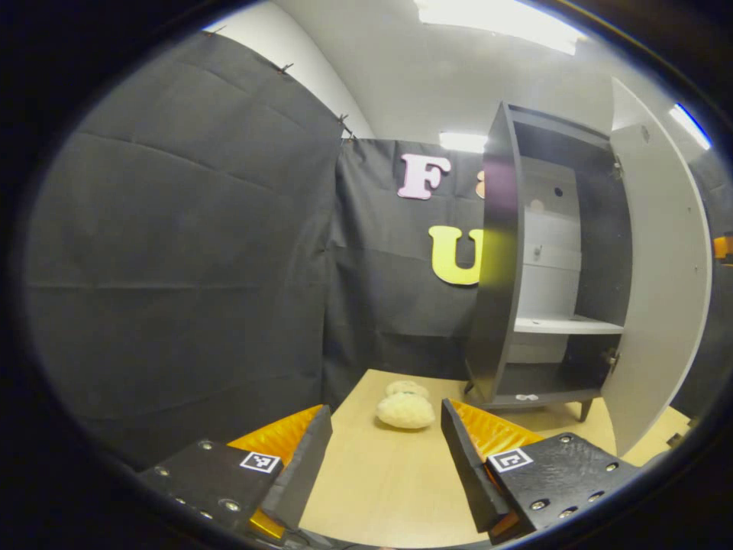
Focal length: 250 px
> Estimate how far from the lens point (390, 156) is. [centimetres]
138.4 centimetres.
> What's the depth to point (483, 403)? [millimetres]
463 millimetres.
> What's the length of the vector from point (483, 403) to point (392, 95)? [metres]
3.436 metres.
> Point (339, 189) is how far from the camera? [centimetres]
131.8 centimetres.
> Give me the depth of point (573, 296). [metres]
0.644 metres.
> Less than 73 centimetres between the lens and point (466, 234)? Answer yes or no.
No.
